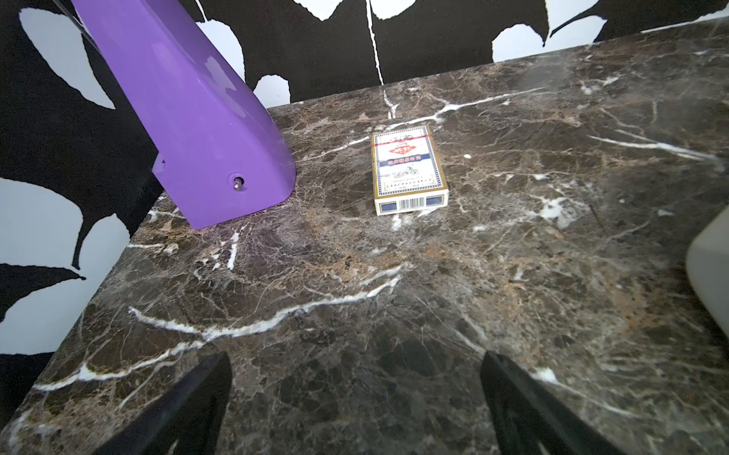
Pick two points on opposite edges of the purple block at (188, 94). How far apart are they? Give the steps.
True size ≈ 7.7 cm
Opposite edges: (139, 118), (236, 72)
Size in pixels = sqrt((236 - 139)^2 + (118 - 72)^2) = 107 px
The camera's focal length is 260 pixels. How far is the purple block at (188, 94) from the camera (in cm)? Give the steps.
Distance = focal length * true size / size in pixels = 260 * 7.7 / 107 = 18.7 cm
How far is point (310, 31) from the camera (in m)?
0.337
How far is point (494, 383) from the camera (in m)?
0.089
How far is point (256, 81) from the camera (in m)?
0.376
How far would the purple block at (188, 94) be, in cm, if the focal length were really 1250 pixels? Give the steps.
Distance = focal length * true size / size in pixels = 1250 * 7.7 / 107 = 90.0 cm
